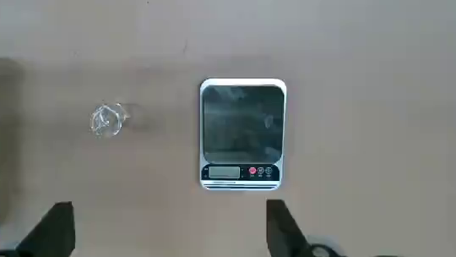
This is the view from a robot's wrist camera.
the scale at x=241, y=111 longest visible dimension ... 201 millimeters
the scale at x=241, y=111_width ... 143 millimeters
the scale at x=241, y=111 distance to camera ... 557 millimeters
